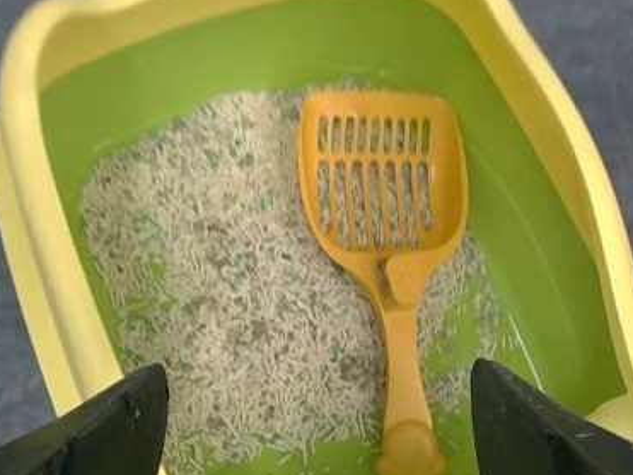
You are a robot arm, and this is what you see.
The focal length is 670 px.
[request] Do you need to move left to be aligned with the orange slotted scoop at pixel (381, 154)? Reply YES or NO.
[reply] NO
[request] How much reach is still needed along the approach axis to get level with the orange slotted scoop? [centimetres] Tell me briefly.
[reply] Looks like 26.3 centimeters.
